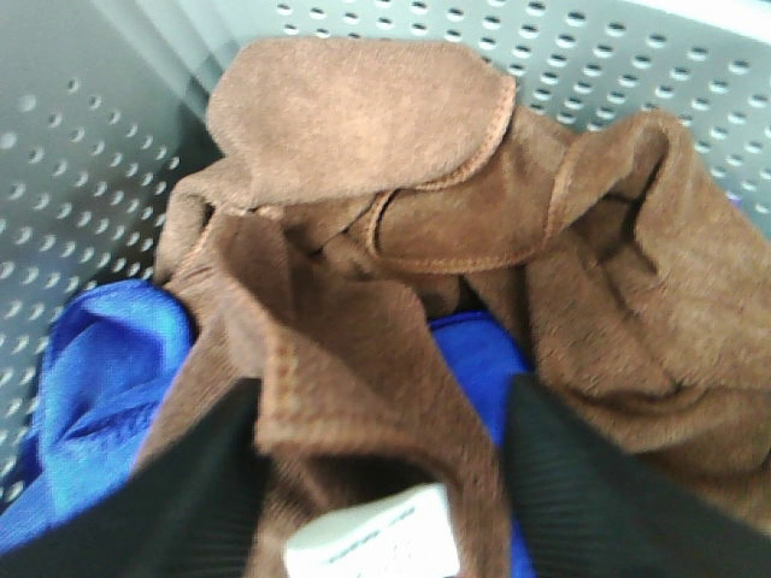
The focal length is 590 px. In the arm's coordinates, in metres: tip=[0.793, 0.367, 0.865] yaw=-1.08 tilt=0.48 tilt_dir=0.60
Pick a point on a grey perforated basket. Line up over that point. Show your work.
Grey perforated basket: pixel (109, 81)
Where the gripper would land: (383, 418)
Gap right in the image ≈ -0.080 m
Gap up in the image ≈ 0.086 m
Image right, in the arm's axes = (cos(yaw), sin(yaw)) = (cos(-1.08), sin(-1.08)) = (0.471, -0.882)
Image up, in the arm's axes = (-sin(yaw), cos(yaw)) = (0.882, 0.471)
Move = gap right * image right + gap up * image up = -0.080 * (0.471, -0.882) + 0.086 * (0.882, 0.471) = (0.038, 0.111) m
Goal = tip + move = (0.793, 0.367) + (0.038, 0.111) = (0.831, 0.478) m
Length of the move = sqrt(0.038^2 + 0.111^2) = 0.117 m
Lined up before the move (within 0.02 m)? 0.117 >= 0.02, so no
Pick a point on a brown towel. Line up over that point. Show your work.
Brown towel: pixel (598, 241)
Where the gripper would land: (383, 418)
Gap right in the image ≈ 0.069 m
Gap up in the image ≈ 0.049 m
Image right, in the arm's axes = (cos(yaw), sin(yaw)) = (cos(-1.08), sin(-1.08)) = (0.471, -0.882)
Image up, in the arm's axes = (-sin(yaw), cos(yaw)) = (0.882, 0.471)
Move = gap right * image right + gap up * image up = 0.069 * (0.471, -0.882) + 0.049 * (0.882, 0.471) = (0.076, -0.038) m
Goal = tip + move = (0.793, 0.367) + (0.076, -0.038) = (0.869, 0.329) m
Length of the move = sqrt(0.076^2 + (-0.038)^2) = 0.085 m
Lined up before the move (within 0.02 m)? 0.085 >= 0.02, so no
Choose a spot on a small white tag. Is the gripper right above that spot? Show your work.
Small white tag: pixel (392, 536)
Where the gripper would land: (383, 418)
Gap right in the image ≈ 0.002 m
Gap up in the image ≈ -0.024 m
Image right, in the arm's axes = (cos(yaw), sin(yaw)) = (cos(-1.08), sin(-1.08)) = (0.471, -0.882)
Image up, in the arm's axes = (-sin(yaw), cos(yaw)) = (0.882, 0.471)
Move = gap right * image right + gap up * image up = 0.002 * (0.471, -0.882) + (-0.024) * (0.882, 0.471) = (-0.020, -0.013) m
Goal = tip + move = (0.793, 0.367) + (-0.020, -0.013) = (0.773, 0.354) m
Length of the move = sqrt((-0.020)^2 + (-0.013)^2) = 0.024 m
Lined up (within 0.02 m)? 0.024 >= 0.02, so no
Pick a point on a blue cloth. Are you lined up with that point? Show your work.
Blue cloth: pixel (122, 340)
Where the gripper would land: (383, 418)
Gap right in the image ≈ -0.087 m
Gap up in the image ≈ 0.014 m
Image right, in the arm's axes = (cos(yaw), sin(yaw)) = (cos(-1.08), sin(-1.08)) = (0.471, -0.882)
Image up, in the arm's axes = (-sin(yaw), cos(yaw)) = (0.882, 0.471)
Move = gap right * image right + gap up * image up = -0.087 * (0.471, -0.882) + 0.014 * (0.882, 0.471) = (-0.029, 0.083) m
Goal = tip + move = (0.793, 0.367) + (-0.029, 0.083) = (0.764, 0.450) m
Length of the move = sqrt((-0.029)^2 + 0.083^2) = 0.088 m
Lined up (within 0.02 m)? 0.088 >= 0.02, so no
